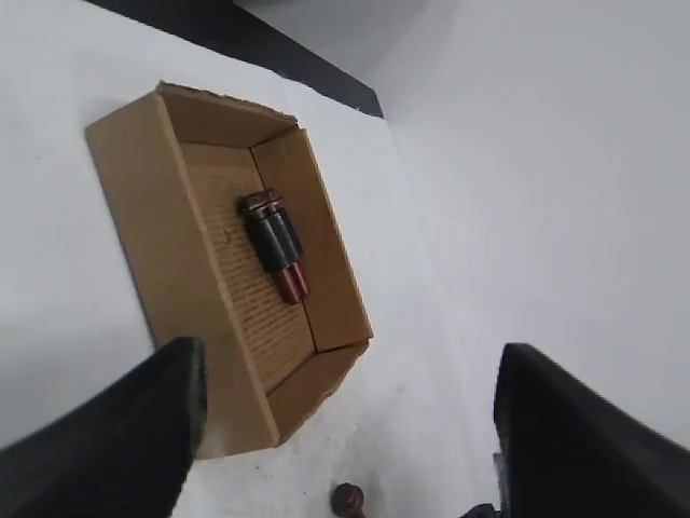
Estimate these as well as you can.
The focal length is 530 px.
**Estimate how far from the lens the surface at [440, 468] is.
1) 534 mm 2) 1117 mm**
1) 534 mm

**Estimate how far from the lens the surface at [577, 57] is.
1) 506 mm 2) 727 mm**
2) 727 mm

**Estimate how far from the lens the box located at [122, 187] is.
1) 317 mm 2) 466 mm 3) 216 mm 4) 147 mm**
3) 216 mm

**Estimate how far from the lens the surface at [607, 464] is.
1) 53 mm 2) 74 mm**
2) 74 mm

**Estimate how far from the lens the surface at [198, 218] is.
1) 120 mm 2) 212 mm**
2) 212 mm

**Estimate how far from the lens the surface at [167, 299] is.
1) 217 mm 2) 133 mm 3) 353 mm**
1) 217 mm

